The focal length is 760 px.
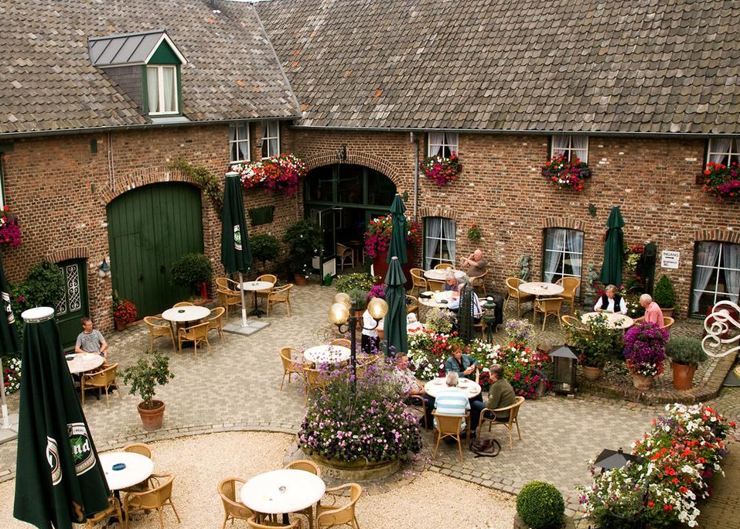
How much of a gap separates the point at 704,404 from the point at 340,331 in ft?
24.4

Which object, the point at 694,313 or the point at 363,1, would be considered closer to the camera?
the point at 694,313

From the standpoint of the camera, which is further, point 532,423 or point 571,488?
point 532,423

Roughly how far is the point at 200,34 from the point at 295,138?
3.86 m

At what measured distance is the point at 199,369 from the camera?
609 inches

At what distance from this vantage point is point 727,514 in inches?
390

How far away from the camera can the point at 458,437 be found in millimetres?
11514

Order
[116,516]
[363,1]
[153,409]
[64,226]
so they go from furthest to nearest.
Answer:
[363,1] > [64,226] > [153,409] > [116,516]

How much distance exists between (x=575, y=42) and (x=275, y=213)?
9027 millimetres

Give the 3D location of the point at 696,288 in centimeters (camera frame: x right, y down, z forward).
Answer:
(728, 53, 1743)

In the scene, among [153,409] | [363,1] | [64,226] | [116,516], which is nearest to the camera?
[116,516]

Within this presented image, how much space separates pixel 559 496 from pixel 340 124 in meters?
14.0

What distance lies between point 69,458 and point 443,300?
417 inches

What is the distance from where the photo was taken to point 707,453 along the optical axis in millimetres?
9905

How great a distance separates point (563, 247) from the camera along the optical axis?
62.1 ft

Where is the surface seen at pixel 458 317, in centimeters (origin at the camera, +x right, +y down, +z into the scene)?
(175, 105, 1521)

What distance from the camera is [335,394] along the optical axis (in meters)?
11.5

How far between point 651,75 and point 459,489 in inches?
437

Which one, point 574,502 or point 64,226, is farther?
point 64,226

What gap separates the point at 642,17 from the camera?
60.4ft

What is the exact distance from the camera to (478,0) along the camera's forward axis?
21.3 m

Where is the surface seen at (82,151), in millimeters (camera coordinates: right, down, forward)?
(-6222, -2452, 16319)

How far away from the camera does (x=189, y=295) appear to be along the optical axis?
19537 millimetres
